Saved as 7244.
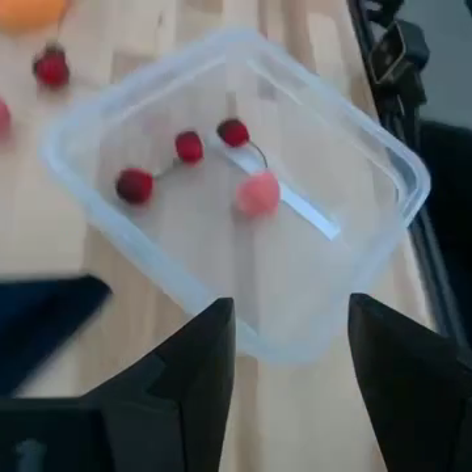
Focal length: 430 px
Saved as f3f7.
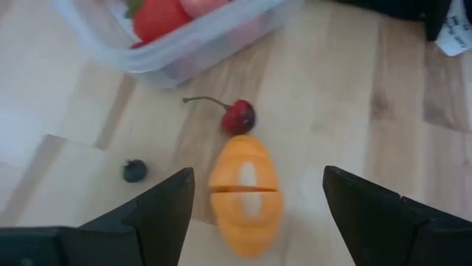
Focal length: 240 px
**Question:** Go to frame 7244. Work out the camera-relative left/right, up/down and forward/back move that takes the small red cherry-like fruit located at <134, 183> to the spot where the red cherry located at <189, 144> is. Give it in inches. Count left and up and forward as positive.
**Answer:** -1.1, 1.1, 1.1

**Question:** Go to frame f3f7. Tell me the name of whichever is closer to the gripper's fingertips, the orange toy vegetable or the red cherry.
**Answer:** orange toy vegetable

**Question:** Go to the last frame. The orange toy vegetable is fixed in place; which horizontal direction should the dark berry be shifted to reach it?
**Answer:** right

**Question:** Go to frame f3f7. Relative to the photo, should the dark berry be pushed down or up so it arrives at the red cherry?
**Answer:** up

